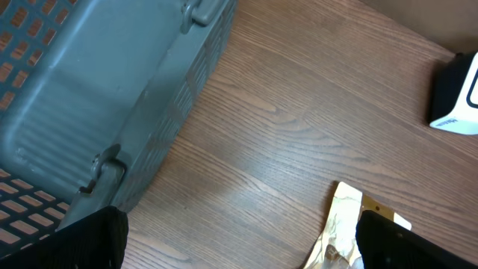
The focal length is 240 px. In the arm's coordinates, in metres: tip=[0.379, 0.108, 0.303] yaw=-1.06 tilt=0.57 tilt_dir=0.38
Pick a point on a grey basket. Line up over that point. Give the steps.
Grey basket: pixel (108, 62)
Spot straight below the gripper: (223, 175)
Gap right in the picture ≈ -0.192 m
Gap up in the picture ≈ 0.182 m
Picture right, in the arm's axes = (cos(yaw), sin(yaw)) = (cos(-1.06), sin(-1.06)) = (0.489, -0.872)
Picture up, in the arm's axes = (-sin(yaw), cos(yaw)) = (0.872, 0.489)
Move = gap right × picture right + gap up × picture up = -0.192 × (0.489, -0.872) + 0.182 × (0.872, 0.489) = (0.065, 0.256) m
Target = tip + move = (0.379, 0.108) + (0.065, 0.256) = (0.444, 0.364) m
Length of the move = √(0.065² + 0.256²) = 0.264 m
Lined up already (within 0.02 m)? 0.264 ≥ 0.02, so no
